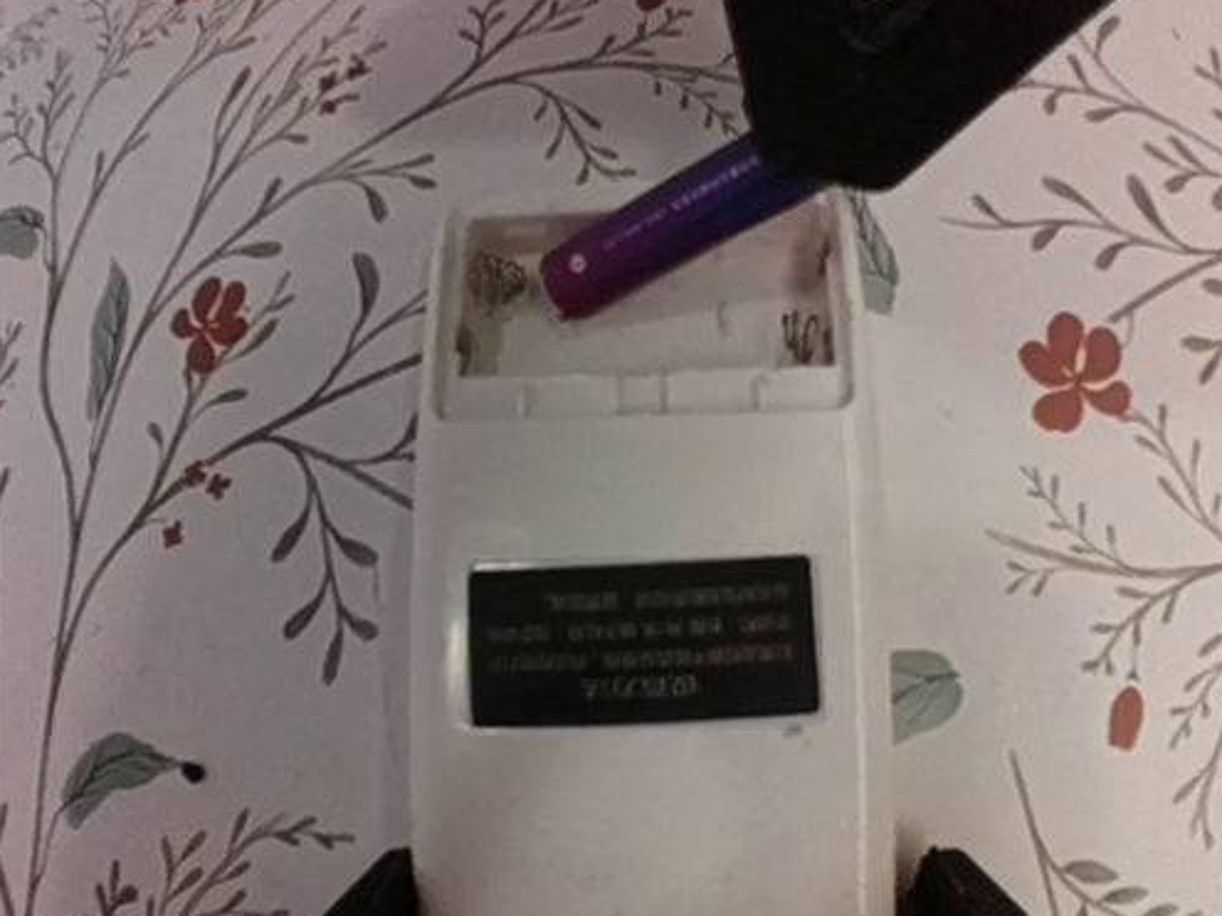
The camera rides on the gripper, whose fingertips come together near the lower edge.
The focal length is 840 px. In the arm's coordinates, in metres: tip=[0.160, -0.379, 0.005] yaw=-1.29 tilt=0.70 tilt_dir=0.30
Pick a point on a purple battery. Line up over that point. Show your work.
Purple battery: pixel (731, 193)
Going straight down, the gripper lands at: (674, 893)
Error right in the picture: about 0.007 m
Error up in the picture: about 0.079 m
Picture right, in the arm's axes = (cos(yaw), sin(yaw)) = (cos(-1.29), sin(-1.29)) = (0.277, -0.961)
Picture up, in the arm's axes = (-sin(yaw), cos(yaw)) = (0.961, 0.277)
Move = error right * picture right + error up * picture up = 0.007 * (0.277, -0.961) + 0.079 * (0.961, 0.277) = (0.078, 0.015) m
New position = tip + move = (0.160, -0.379) + (0.078, 0.015) = (0.238, -0.364) m
Length of the move = sqrt(0.078^2 + 0.015^2) = 0.079 m
Lined up already (within 0.02 m)? 0.079 >= 0.02, so no
